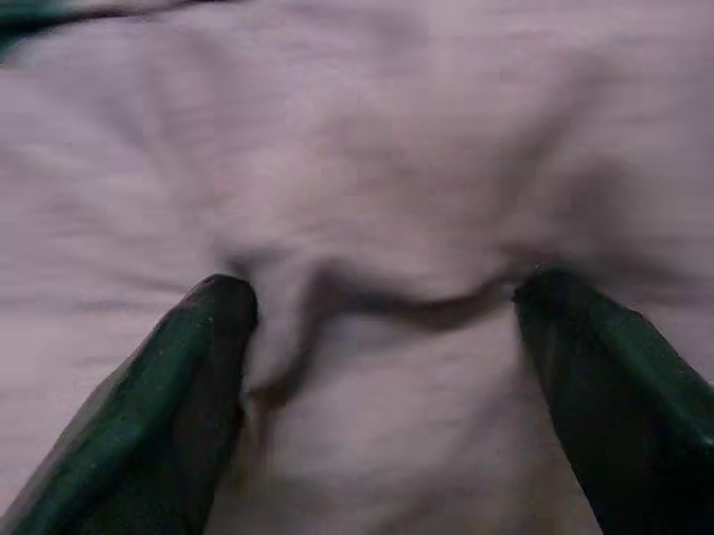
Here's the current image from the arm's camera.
The z-distance from the camera to the surface at 272,489 is 9 centimetres.
The surface at 338,110 sits 9 centimetres from the camera.
The z-distance from the camera to the surface at 244,454 is 9 centimetres.
The estimated depth of the surface at 566,73 from the camera is 8 centimetres.
The camera sees the surface at 312,200 at a depth of 8 centimetres.
